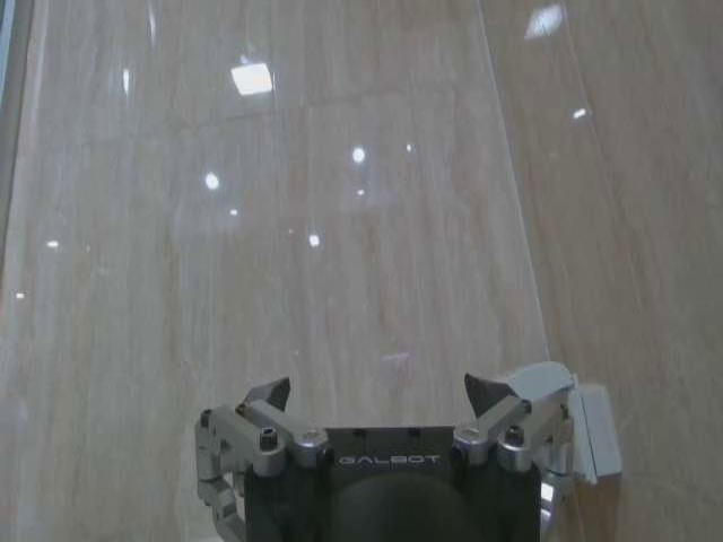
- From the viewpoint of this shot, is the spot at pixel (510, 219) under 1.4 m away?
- Yep.
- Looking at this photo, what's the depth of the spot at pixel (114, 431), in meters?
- Somewhere near 0.650 m.
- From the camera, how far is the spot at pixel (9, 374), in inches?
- 27.3 in or so.
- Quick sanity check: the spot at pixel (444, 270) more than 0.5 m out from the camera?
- Yep.
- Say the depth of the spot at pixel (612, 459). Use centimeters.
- Close to 48.2 cm.
